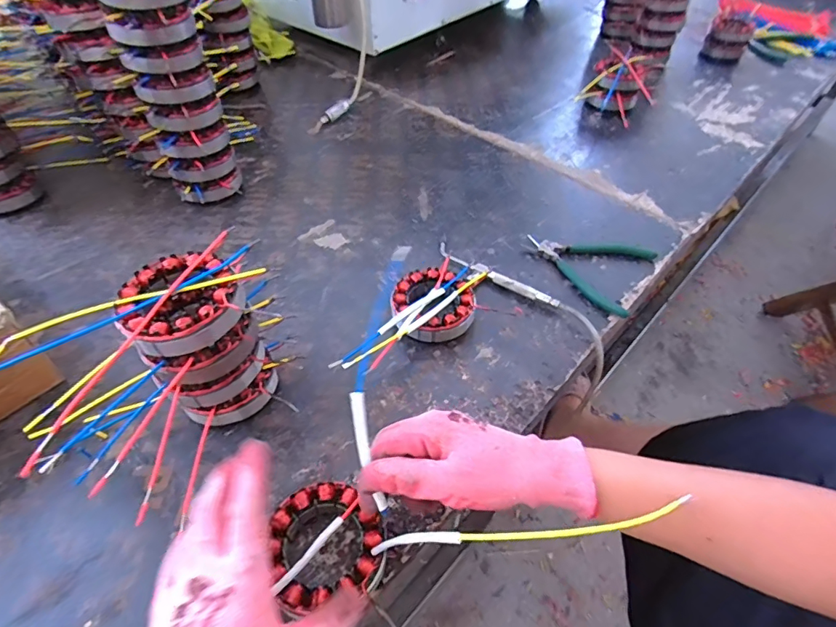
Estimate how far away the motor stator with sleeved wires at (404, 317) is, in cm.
48.4
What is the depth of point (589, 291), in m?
0.559
